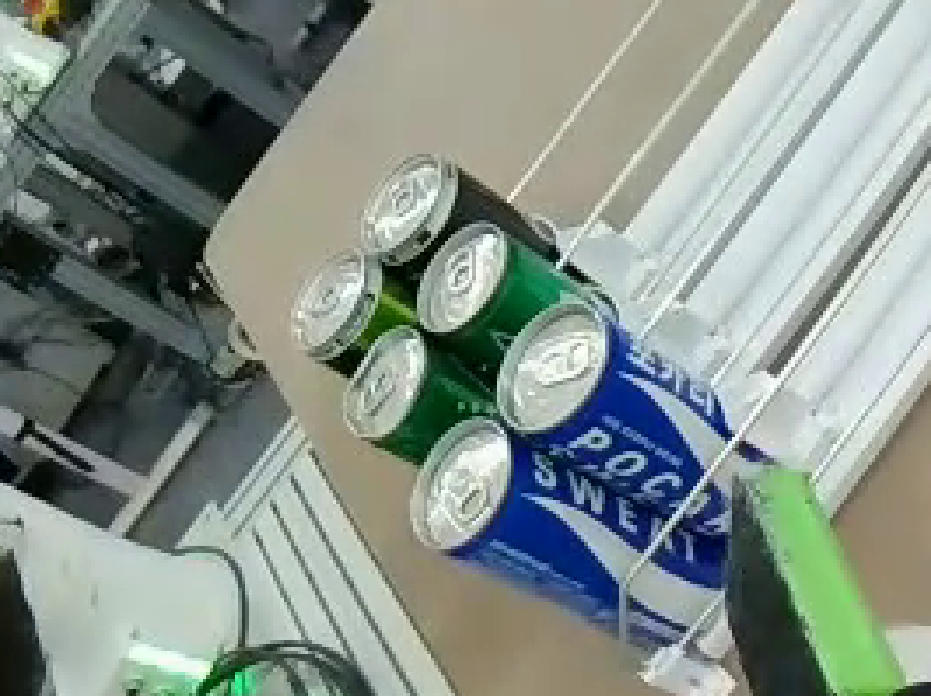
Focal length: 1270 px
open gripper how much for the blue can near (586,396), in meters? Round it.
~0.05 meters
